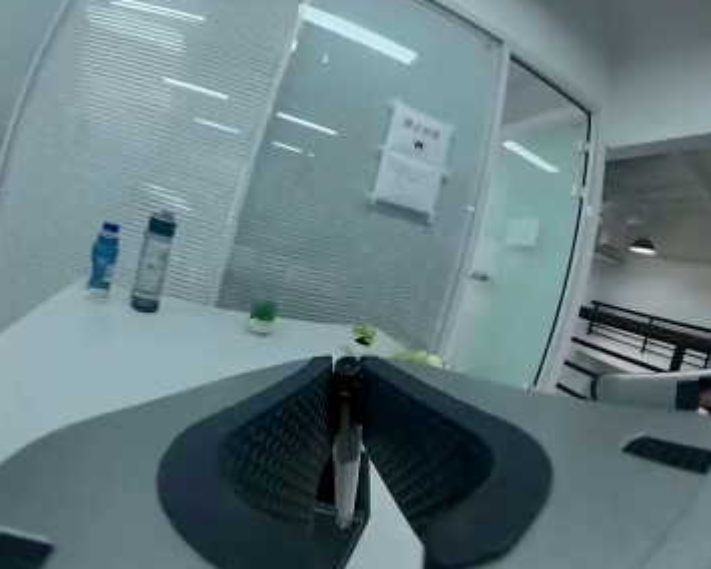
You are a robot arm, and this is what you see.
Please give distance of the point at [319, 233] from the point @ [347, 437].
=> 46.0 inches
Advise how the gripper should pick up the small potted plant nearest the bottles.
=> Gently, by the pot's sides.
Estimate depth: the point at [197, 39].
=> 35.0 inches
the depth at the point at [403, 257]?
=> 54.5 inches
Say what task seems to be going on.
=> The task isn't clear, but the gripper appears to be closed or nearly closed over a table with bottles and small plants.
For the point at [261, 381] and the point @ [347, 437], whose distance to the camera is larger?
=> the point @ [347, 437]
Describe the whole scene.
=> A dark two-fingered gripper points over a white table that holds two bottles and a few small green plants. Behind the table are glass partitions with horizontal stripes, paper notices and a frosted glass door. On the right, a railing and a hanging lamp can be seen in the space beyond.
